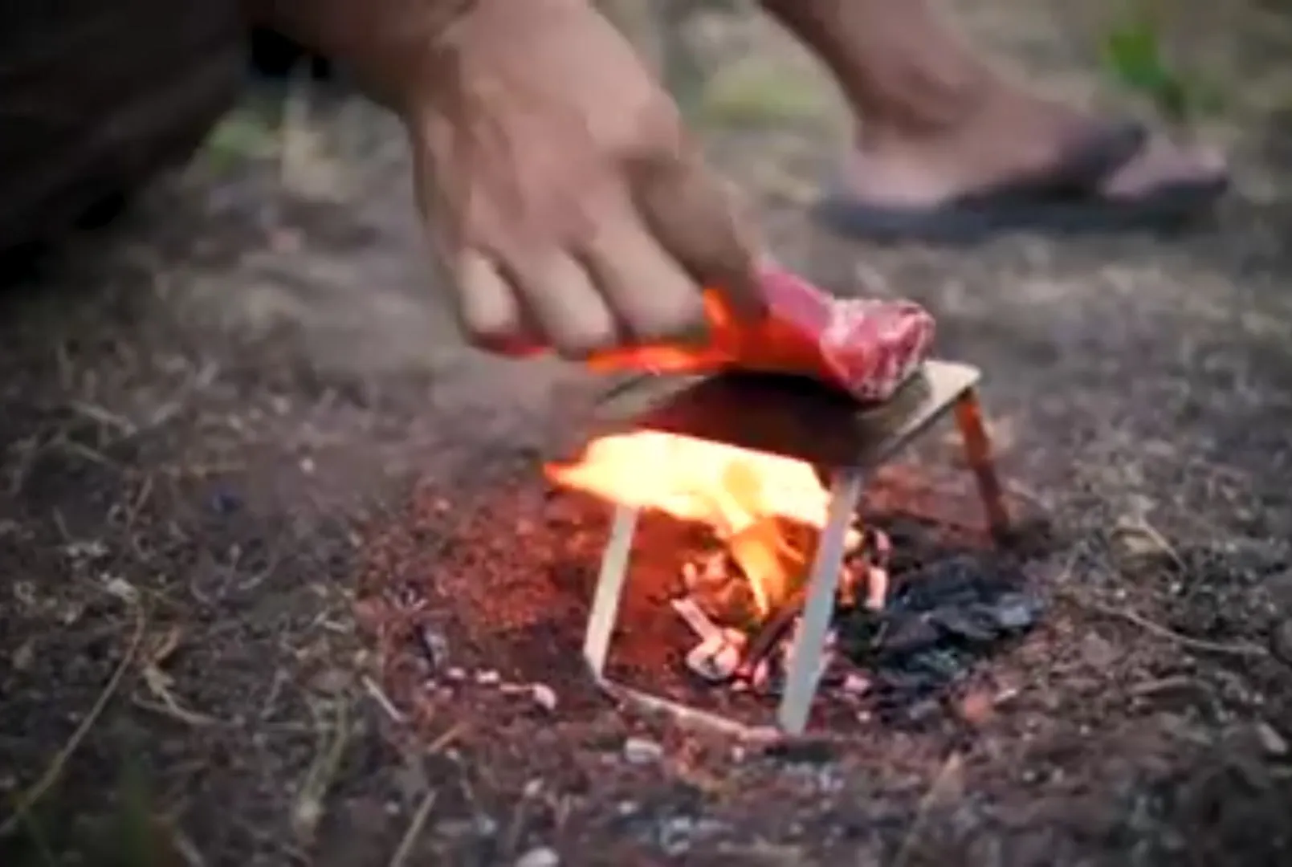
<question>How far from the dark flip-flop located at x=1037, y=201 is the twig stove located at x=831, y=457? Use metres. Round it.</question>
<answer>0.7</answer>
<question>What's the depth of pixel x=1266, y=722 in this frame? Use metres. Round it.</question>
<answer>1.6</answer>
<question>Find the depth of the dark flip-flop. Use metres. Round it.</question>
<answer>2.3</answer>
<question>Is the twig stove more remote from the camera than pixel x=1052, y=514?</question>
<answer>no</answer>
